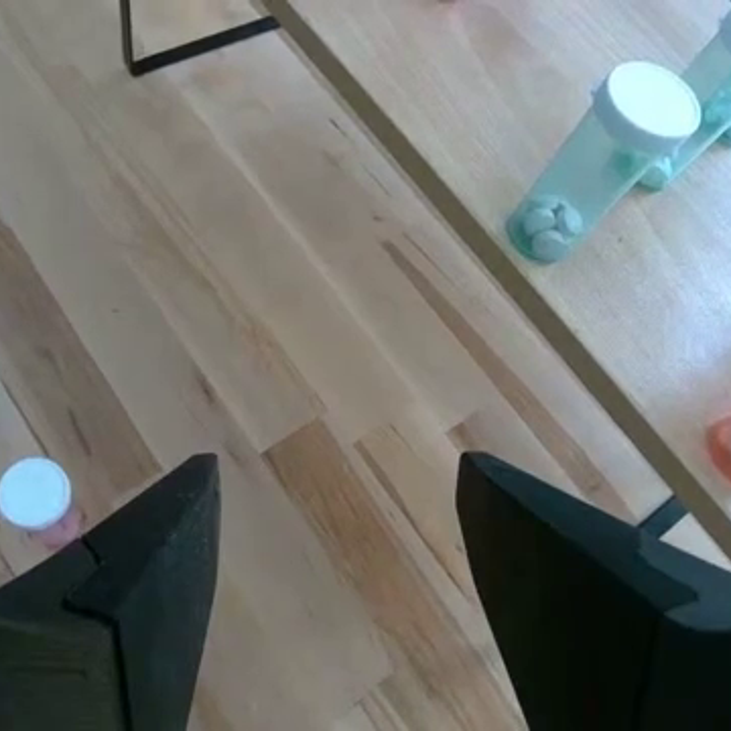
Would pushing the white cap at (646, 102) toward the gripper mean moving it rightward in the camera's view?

No

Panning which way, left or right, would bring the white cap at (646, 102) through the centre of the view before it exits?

Right

